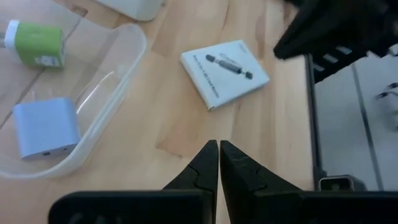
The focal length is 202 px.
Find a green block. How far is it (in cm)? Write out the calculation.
Pixel: (34, 46)
Endpoints: (32, 65), (37, 24)
Apparent size = sqrt((37 - 32)^2 + (65 - 24)^2) = 41 px
Physical size: about 3.9 cm
Depth = focal length * physical size / apparent size = 202 * 3.9 / 41 = 19.2 cm
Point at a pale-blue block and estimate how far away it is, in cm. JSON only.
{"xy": [45, 127], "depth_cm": 16.1}
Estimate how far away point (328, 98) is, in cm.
183.4
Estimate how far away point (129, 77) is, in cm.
23.2
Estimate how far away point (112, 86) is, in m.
0.227
